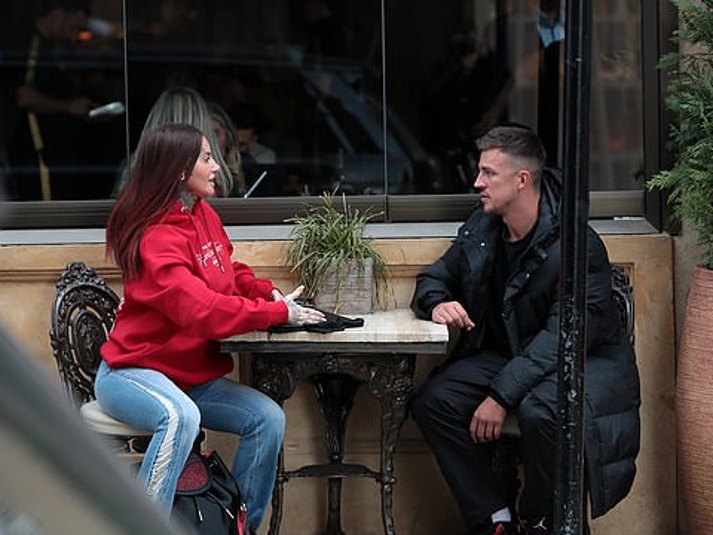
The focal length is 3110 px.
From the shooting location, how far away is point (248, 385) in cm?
1176

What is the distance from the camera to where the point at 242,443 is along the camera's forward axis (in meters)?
10.6

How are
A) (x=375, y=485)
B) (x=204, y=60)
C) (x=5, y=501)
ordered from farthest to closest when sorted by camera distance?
1. (x=204, y=60)
2. (x=375, y=485)
3. (x=5, y=501)

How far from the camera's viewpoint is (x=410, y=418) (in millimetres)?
11901

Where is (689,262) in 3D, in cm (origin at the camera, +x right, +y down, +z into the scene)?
(128, -2, 1190)

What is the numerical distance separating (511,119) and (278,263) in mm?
2282

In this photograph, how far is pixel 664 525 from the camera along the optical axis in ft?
39.4

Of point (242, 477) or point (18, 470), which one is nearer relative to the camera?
point (18, 470)

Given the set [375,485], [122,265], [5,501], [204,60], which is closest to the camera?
[5,501]

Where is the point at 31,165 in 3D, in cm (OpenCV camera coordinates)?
(-147, -46, 1411)

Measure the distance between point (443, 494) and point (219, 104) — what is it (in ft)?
8.40

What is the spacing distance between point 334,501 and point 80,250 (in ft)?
4.48

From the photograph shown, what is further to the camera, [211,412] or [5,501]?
[211,412]

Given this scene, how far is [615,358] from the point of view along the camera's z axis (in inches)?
435

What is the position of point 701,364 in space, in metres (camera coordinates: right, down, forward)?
(1.21, 0.34, 10.85)

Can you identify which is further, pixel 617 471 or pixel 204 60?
pixel 204 60

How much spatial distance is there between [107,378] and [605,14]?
3.66 meters

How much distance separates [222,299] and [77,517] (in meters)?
7.44

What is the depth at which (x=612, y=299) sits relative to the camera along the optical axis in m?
11.1

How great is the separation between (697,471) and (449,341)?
1.16 meters

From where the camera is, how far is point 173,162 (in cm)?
1027

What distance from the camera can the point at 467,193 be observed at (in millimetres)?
12732

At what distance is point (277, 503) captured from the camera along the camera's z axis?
11.3 m
